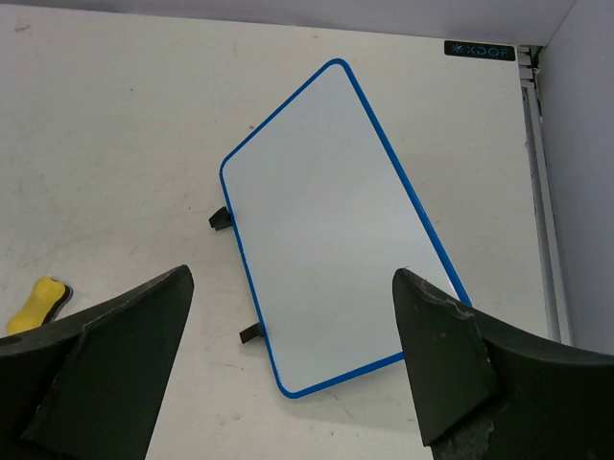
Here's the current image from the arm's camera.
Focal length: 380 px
1. The point at (166,143): more than 130 centimeters from the lens or not?
no
2. Could you estimate how far the whiteboard seen at (326,240) is from the camera (centimeters)?
36.9
3. Tell me by how much the point at (531,57) is farther from the camera than the point at (548,309). (in centimeters)
17.3
